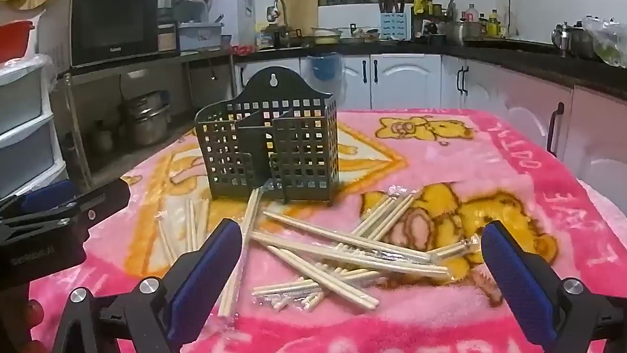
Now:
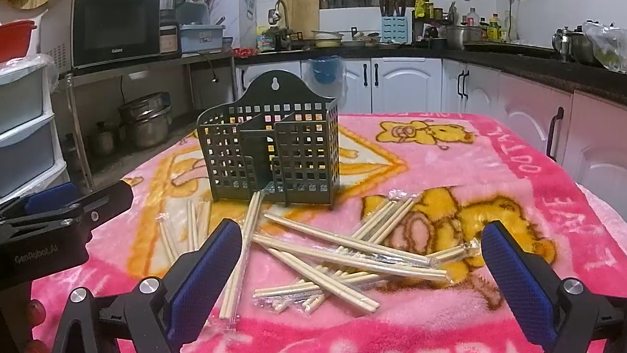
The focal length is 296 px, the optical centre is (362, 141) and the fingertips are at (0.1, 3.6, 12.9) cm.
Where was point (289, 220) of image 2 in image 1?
[288, 217]
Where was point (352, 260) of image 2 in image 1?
[352, 257]
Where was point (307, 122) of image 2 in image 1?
[306, 118]
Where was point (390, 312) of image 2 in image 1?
[390, 310]
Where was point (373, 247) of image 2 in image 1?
[373, 244]
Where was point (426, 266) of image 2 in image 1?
[427, 263]
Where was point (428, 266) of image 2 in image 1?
[429, 263]
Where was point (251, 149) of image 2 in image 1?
[250, 146]
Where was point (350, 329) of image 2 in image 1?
[349, 327]
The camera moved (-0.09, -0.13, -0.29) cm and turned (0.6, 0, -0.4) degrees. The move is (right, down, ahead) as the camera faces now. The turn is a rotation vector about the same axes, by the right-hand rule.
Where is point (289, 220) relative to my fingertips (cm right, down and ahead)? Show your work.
Same point in image 1: (288, 217)
Lens distortion: small
Corrected for the turn = (288, 217) rotated by (-0.6, 0, 0.4) degrees = (287, 220)
Shift in x = 287 - 289 = -2 px, too small to triangulate
Depth by eye ~ 31.1 cm
Right of the camera ~ -8.0 cm
Down from the camera ~ 8.6 cm
From the fingertips = (right, down, depth) - fingertips = (-8.0, 8.6, 31.1) - (0.1, 3.6, 12.9) = (-8.1, 5.0, 18.2) cm
Between the fingers? no
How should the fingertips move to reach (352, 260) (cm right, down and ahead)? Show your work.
Same point in image 1: (352, 257)
Lens distortion: small
Corrected for the turn = (352, 257) rotated by (-0.6, 0, 0.4) degrees = (351, 261)
Shift in x = 351 - 352 = -1 px, too small to triangulate
Depth by eye ~ 24.2 cm
Right of the camera ~ -0.8 cm
Down from the camera ~ 10.3 cm
From the fingertips = (right, down, depth) - fingertips = (-0.8, 10.3, 24.2) - (0.1, 3.6, 12.9) = (-0.9, 6.7, 11.3) cm
Between the fingers? no
